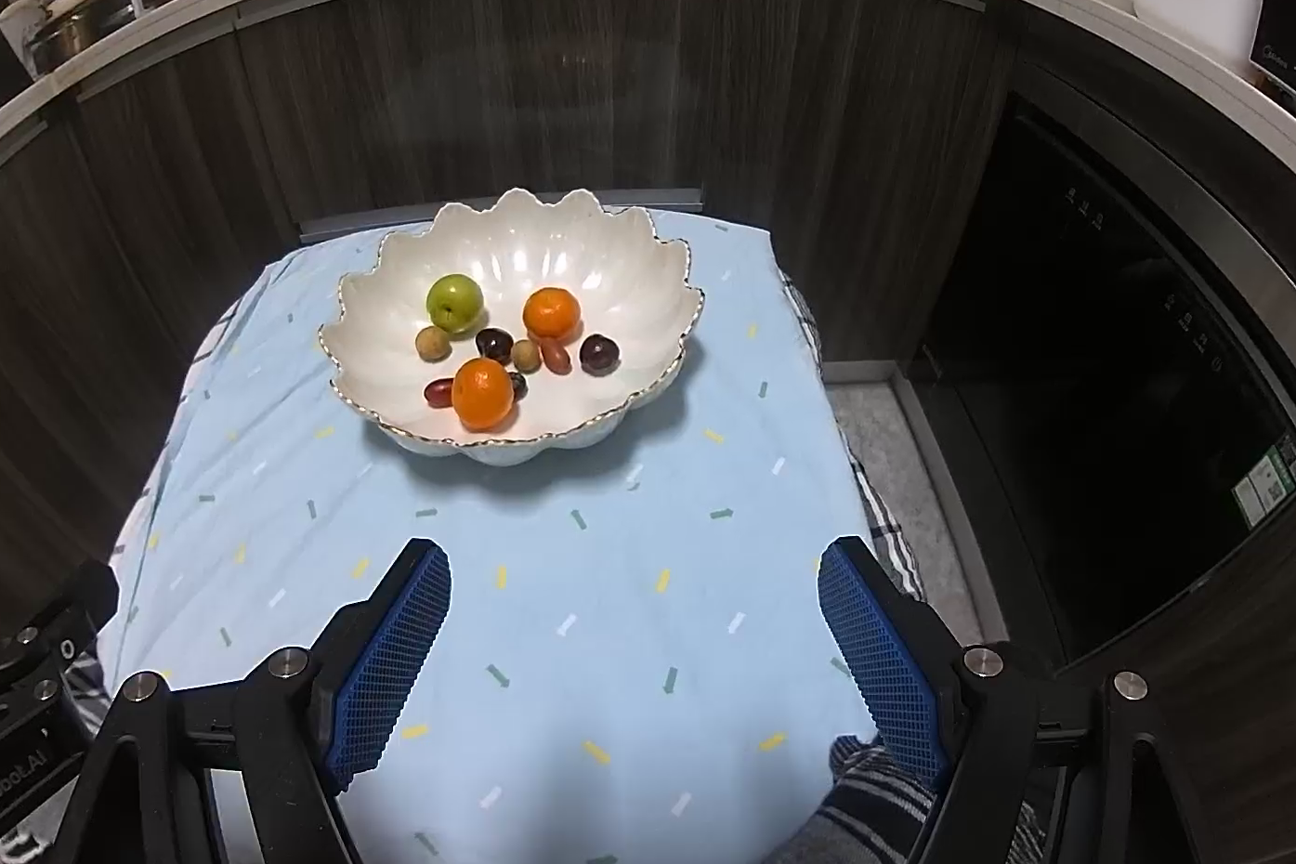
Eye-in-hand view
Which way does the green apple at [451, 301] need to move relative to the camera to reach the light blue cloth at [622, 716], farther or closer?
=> closer
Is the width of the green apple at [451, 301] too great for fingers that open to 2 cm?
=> yes
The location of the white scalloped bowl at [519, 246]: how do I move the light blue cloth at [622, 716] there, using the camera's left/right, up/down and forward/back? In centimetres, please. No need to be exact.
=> left: 10 cm; up: 30 cm; forward: 23 cm
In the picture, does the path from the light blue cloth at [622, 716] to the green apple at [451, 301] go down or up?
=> up
